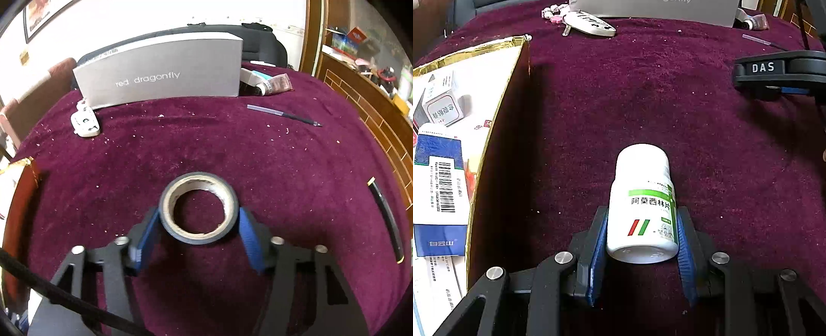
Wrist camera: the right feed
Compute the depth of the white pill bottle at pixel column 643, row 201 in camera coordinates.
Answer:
10.3 centimetres
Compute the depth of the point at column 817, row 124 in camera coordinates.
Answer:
18.5 centimetres
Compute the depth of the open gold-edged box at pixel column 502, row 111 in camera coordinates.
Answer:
13.5 centimetres
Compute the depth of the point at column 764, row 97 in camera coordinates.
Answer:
19.6 centimetres
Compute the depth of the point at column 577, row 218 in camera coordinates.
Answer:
13.2 centimetres
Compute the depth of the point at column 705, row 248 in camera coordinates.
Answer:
8.2 centimetres
